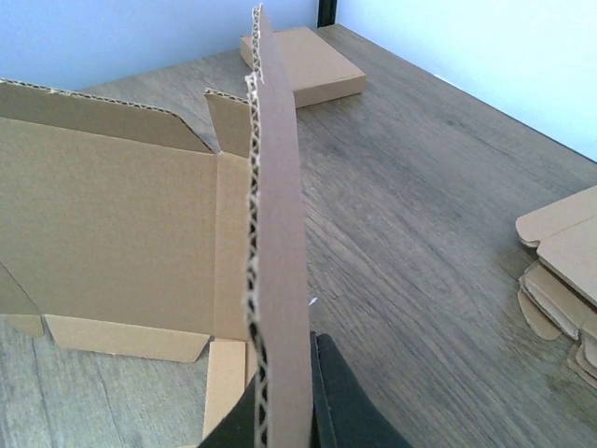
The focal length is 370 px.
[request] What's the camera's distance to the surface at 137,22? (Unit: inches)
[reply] about 24.1 inches
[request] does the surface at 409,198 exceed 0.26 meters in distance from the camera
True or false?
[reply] true
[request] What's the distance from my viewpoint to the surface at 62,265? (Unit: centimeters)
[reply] about 22.5 centimeters
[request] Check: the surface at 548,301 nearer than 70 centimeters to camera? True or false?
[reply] true
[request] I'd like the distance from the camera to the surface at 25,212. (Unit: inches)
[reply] about 7.6 inches
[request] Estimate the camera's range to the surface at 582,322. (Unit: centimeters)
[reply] about 32.0 centimeters
